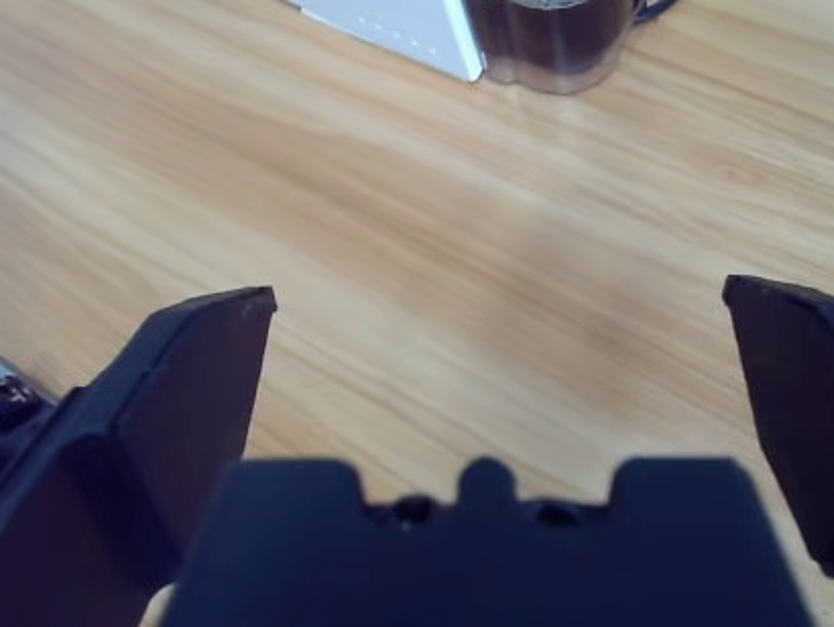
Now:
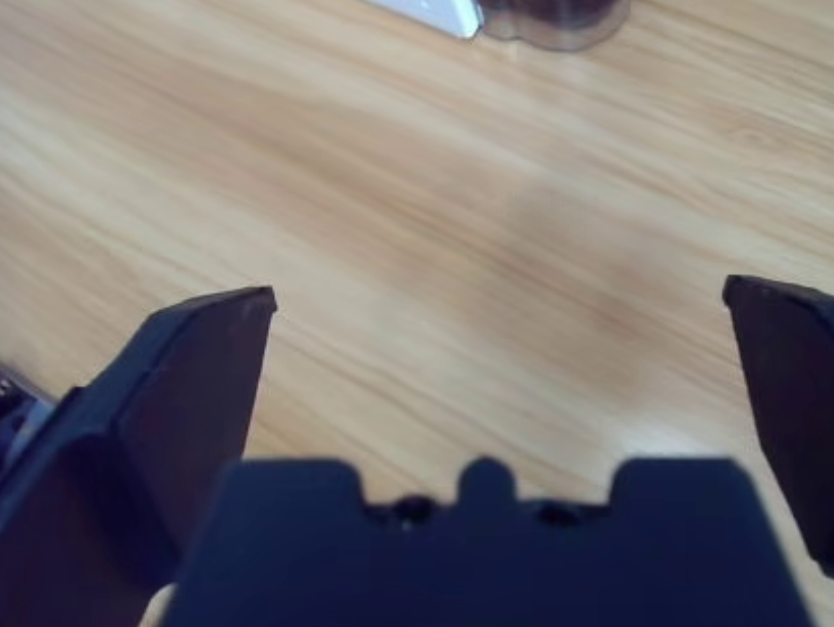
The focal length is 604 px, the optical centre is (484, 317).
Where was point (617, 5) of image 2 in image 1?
[607, 54]
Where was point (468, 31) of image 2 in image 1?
[473, 75]
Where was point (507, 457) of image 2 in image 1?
[507, 461]
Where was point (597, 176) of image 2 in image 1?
[589, 205]
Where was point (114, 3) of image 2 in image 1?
[148, 44]
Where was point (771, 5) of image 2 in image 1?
[747, 56]
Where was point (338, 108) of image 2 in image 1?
[352, 142]
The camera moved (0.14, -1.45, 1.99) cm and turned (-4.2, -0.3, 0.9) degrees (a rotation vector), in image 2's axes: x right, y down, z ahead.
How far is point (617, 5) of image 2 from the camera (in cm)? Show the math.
In image 1: (607, 54)
Lens distortion: small
Corrected for the turn = (607, 54) rotated by (4.2, 0.3, -0.9) degrees = (610, -3)
Disparity in y = -3 − 5 = -8 px, too small to triangulate
Depth by eye ≈ 27.5 cm
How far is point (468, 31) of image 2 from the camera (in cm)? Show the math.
In image 1: (473, 75)
Lens distortion: small
Corrected for the turn = (473, 75) rotated by (4.2, 0.3, -0.9) degrees = (472, 22)
Disparity in y = 22 − 31 = -9 px, too small to triangulate
Depth by eye ≈ 30.1 cm
